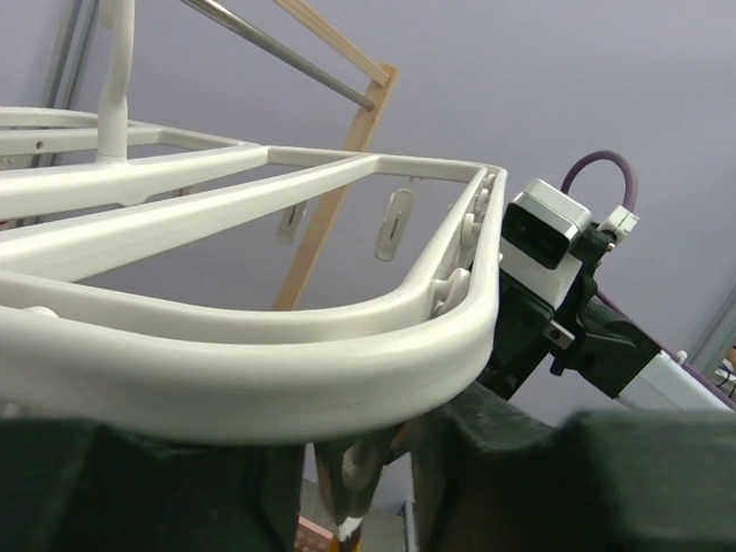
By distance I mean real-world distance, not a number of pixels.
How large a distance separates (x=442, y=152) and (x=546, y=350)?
18.12 inches

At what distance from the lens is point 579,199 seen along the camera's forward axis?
72.2 cm

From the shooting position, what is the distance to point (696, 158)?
2.319 ft

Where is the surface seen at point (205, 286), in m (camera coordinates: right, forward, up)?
(-0.252, 0.768, -0.017)

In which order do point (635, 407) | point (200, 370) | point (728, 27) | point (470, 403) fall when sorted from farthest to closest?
1. point (728, 27)
2. point (635, 407)
3. point (470, 403)
4. point (200, 370)

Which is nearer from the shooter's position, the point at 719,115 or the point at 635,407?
the point at 635,407

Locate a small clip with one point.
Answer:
(396, 223)

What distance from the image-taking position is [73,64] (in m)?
0.67

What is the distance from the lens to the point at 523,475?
0.05m

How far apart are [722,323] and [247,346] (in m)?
0.88

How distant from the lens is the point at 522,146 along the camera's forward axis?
0.71m

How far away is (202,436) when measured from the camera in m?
0.07

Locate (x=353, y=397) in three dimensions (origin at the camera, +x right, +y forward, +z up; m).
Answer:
(-0.002, 0.073, -0.018)

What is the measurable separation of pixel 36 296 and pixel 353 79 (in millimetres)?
663

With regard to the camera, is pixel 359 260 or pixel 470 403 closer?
pixel 470 403

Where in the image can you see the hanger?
(221,385)

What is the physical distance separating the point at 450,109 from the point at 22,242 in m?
0.66

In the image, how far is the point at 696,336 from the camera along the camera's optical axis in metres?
0.77

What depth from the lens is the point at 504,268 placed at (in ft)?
1.00
